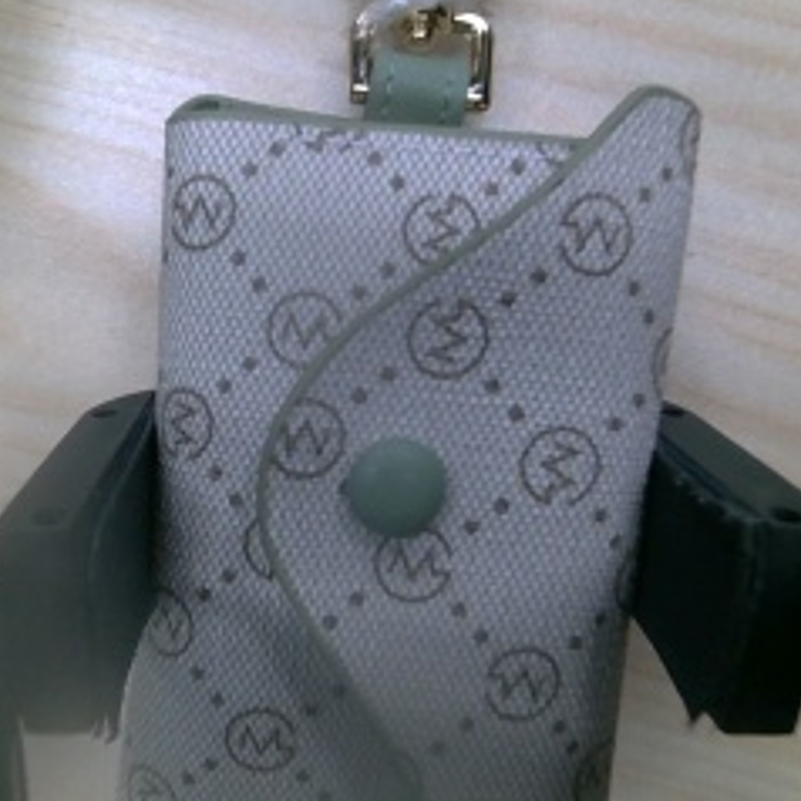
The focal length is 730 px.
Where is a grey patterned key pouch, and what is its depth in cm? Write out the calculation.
Position in the image: (408, 412)
Edges: (160, 427), (647, 463)
Span in pixels = sqrt((647 - 160)^2 + (463 - 427)^2) = 488 px
Physical span ≈ 4.8 cm
Depth = focal length * physical span / span in pixels = 730 * 4.8 / 488 = 7.2 cm
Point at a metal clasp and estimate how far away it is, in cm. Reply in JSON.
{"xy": [415, 48], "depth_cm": 7.8}
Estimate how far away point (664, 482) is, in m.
0.073
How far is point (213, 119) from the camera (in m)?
0.071
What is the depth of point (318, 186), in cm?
7.0
